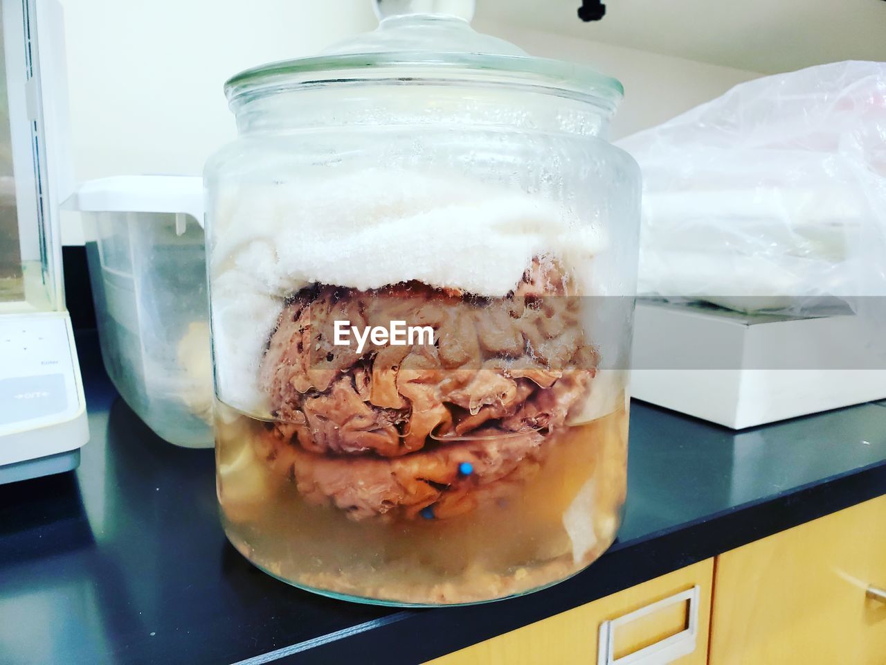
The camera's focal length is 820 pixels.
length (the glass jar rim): 181 millimeters
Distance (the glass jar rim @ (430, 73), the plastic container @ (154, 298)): 287 millimeters
